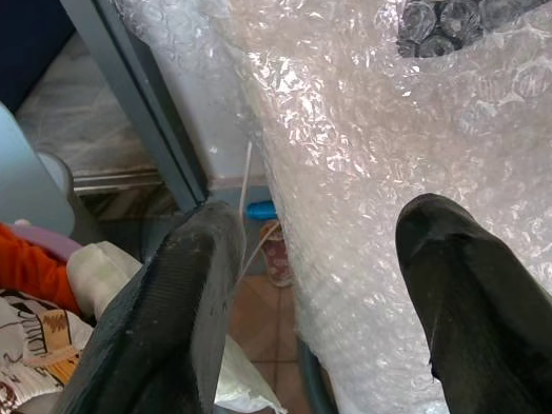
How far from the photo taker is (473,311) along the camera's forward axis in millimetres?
64

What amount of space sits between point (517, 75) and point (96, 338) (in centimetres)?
13.7

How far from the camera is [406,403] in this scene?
291 millimetres

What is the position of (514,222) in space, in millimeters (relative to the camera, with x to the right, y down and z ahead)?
(95, 6, 164)

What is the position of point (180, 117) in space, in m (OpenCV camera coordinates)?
(-0.196, -0.186, 0.885)

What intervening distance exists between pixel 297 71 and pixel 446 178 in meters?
0.070

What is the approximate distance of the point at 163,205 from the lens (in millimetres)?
1025

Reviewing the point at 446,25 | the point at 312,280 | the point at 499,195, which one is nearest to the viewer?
the point at 446,25

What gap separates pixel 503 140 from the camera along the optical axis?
145mm

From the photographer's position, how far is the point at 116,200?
1.058 m

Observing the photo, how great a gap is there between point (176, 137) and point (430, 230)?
838 mm

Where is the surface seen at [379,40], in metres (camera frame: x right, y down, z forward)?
(0.034, -0.054, 0.135)

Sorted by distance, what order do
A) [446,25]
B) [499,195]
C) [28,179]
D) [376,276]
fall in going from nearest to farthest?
[446,25] → [499,195] → [376,276] → [28,179]

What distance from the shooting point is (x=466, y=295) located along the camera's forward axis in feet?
0.217

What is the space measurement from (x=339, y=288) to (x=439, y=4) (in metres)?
0.150

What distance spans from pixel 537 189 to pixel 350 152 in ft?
0.235

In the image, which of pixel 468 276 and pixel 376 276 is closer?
pixel 468 276

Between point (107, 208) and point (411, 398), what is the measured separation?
0.923 meters

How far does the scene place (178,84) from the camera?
2.739ft

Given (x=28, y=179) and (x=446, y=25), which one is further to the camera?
(x=28, y=179)

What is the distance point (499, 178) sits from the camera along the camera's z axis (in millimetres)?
154

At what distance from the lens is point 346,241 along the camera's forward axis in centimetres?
20.2

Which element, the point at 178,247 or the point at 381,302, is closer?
the point at 178,247
